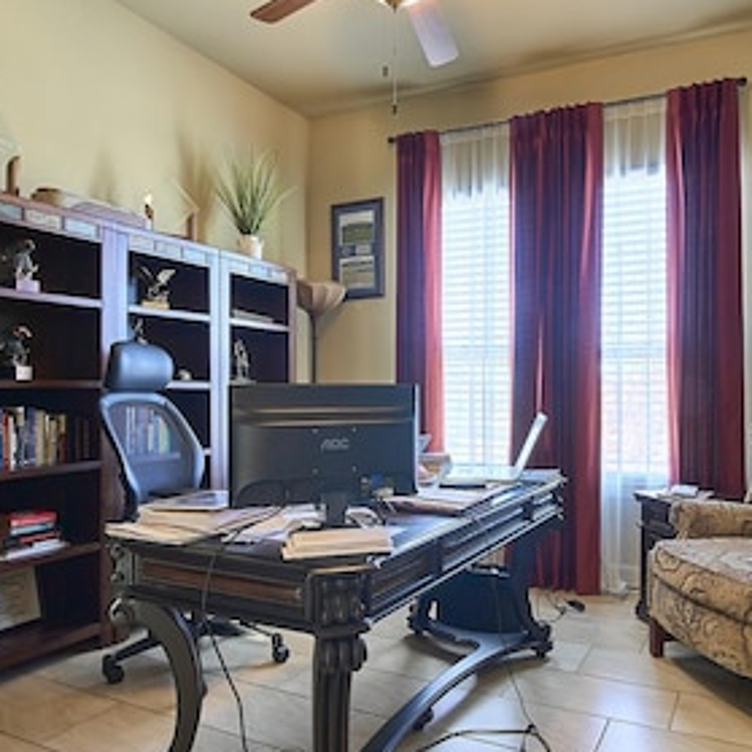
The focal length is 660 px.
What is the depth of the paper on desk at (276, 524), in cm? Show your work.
Endpoints: (235, 543), (314, 505)
Physical span ≈ 22.2 cm
Span in the image = sqrt((314 - 235)^2 + (543 - 505)^2) = 88 px
Depth = focal length * physical span / span in the image = 660 * 22.2 / 88 = 166.5 cm
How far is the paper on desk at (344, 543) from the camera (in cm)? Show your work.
Endpoints: (281, 547), (394, 540)
Physical span ≈ 24.8 cm
Span in the image = sqrt((394 - 281)^2 + (547 - 540)^2) = 113 px
Depth = focal length * physical span / span in the image = 660 * 24.8 / 113 = 144.8 cm
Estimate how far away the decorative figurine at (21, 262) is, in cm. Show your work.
Endpoints: (21, 238), (29, 293)
Physical span ≈ 22.5 cm
Span in the image = sqrt((29 - 21)^2 + (293 - 238)^2) = 56 px
Depth = focal length * physical span / span in the image = 660 * 22.5 / 56 = 265.2 cm
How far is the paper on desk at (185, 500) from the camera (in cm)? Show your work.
Endpoints: (140, 505), (228, 504)
Physical span ≈ 25.1 cm
Span in the image = sqrt((228 - 140)^2 + (505 - 504)^2) = 88 px
Depth = focal length * physical span / span in the image = 660 * 25.1 / 88 = 188.2 cm
